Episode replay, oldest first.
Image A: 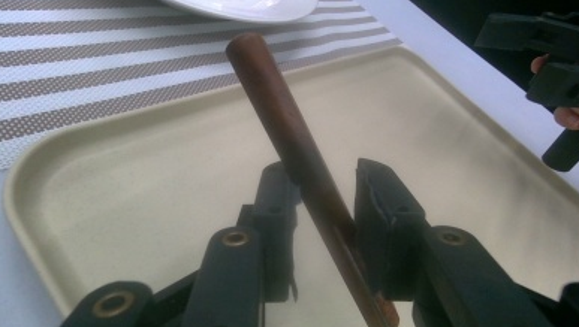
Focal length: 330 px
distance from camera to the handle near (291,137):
8.6 cm.
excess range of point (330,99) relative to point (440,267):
19.3 cm.
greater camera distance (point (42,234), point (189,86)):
Point (189,86).
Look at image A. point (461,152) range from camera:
29.1 cm.
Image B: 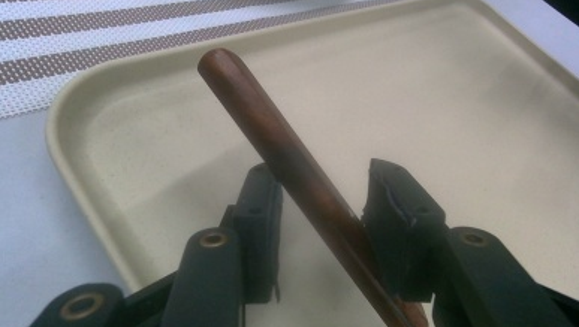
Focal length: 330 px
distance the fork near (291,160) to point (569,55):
43.6 cm.
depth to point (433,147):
18.4 cm.
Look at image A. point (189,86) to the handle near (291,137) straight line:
14.2 cm.
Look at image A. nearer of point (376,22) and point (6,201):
Point (6,201).
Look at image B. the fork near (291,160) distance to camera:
8.2 cm.
